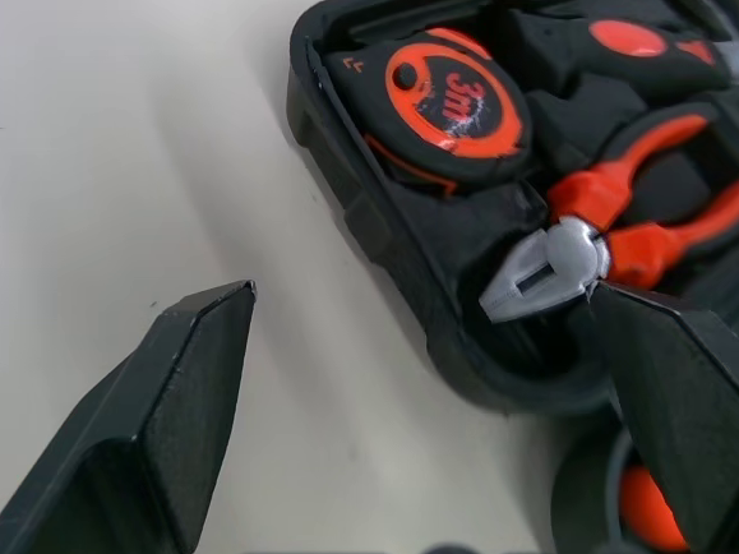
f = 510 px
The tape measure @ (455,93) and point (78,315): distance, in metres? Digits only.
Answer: 0.130
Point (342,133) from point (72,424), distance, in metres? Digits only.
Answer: 0.112
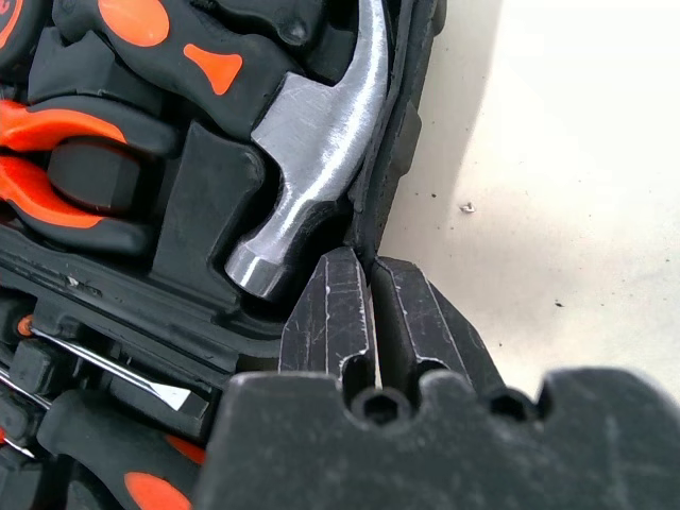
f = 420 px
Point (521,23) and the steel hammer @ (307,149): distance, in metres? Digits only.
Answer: 0.080
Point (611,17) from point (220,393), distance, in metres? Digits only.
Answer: 0.160
